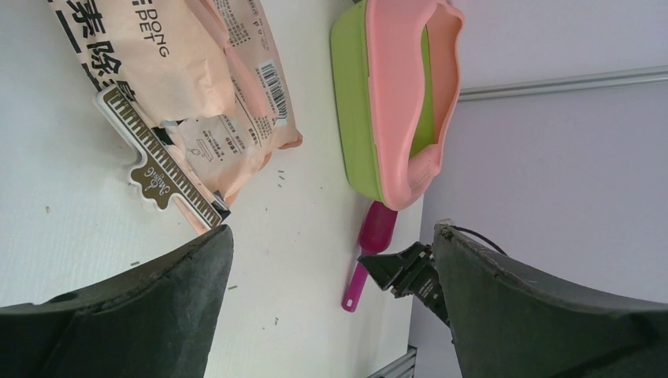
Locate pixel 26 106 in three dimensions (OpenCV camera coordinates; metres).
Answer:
(-0.223, -0.060, 0.242)

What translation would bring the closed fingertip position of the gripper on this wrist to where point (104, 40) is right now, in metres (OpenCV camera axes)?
(-0.157, -0.120, 0.079)

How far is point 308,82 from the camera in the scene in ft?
1.660

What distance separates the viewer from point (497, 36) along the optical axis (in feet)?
2.439

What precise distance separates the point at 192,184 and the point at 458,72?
1.814 feet

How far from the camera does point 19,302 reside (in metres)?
0.243

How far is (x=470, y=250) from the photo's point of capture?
109 mm

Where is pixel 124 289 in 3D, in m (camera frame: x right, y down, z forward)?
(-0.050, 0.023, 0.079)

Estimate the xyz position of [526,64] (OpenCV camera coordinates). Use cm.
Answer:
(46.6, -30.7, 82.0)

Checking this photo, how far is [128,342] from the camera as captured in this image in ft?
0.243

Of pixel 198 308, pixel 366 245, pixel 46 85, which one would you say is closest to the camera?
pixel 198 308

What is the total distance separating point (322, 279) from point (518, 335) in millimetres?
497

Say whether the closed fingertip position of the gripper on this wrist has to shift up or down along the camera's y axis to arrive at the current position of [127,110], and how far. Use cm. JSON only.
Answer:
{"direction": "up", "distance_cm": 7.8}

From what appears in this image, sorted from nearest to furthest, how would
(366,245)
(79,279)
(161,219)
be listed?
(79,279), (161,219), (366,245)

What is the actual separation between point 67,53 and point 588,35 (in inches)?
34.29

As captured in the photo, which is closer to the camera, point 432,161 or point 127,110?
point 127,110

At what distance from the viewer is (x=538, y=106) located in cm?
87.3

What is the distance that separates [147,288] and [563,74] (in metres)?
1.010

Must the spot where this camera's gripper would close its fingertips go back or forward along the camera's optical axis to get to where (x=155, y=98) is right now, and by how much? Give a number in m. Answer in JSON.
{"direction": "forward", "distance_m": 0.107}

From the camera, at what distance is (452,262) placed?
0.408 feet

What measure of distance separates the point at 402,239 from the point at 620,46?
2.046 ft

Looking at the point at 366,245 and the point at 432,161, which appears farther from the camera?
the point at 432,161

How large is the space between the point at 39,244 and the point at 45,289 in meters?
0.035

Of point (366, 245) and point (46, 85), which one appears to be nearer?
point (46, 85)

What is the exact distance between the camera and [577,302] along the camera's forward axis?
2.51 inches

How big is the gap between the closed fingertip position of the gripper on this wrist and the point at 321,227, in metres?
0.404

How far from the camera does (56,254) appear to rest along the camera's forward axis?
259mm
